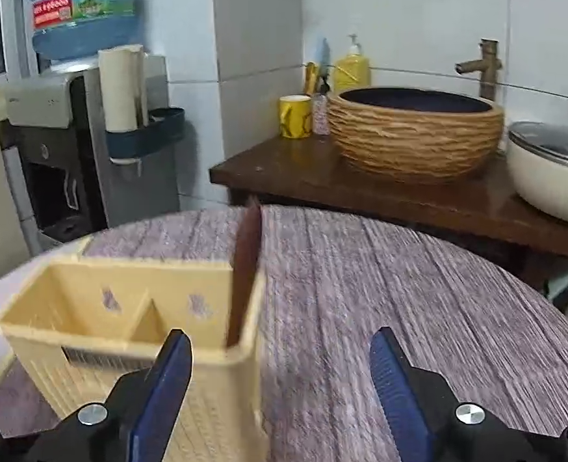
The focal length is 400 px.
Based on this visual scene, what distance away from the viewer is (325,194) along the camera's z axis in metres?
0.733

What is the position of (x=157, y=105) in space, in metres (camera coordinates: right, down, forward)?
(-0.300, -0.300, 0.888)

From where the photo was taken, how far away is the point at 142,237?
0.562 meters

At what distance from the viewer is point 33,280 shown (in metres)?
0.205

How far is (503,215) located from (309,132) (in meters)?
0.588

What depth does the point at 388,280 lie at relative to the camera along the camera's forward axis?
46.0 centimetres

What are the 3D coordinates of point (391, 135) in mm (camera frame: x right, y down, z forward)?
(186, -165, 663)

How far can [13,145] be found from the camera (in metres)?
0.850

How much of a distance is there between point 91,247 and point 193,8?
56.9 centimetres

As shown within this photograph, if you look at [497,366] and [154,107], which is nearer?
[497,366]

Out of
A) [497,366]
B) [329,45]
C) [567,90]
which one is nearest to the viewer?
[497,366]

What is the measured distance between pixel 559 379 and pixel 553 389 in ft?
0.052

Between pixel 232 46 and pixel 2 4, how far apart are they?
65.3 centimetres

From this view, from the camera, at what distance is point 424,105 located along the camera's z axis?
905 mm

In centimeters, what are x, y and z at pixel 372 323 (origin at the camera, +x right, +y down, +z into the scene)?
(9.0, 9.4, 39.3)

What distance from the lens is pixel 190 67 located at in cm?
84.2

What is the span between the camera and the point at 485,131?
646 mm

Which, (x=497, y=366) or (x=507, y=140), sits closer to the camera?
(x=497, y=366)

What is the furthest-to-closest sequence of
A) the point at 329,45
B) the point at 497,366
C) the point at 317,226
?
1. the point at 329,45
2. the point at 317,226
3. the point at 497,366

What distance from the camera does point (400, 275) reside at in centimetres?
46.8

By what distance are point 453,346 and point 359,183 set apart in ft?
1.415

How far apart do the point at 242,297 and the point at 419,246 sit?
0.383 metres

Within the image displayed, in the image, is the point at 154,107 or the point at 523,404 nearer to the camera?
the point at 523,404
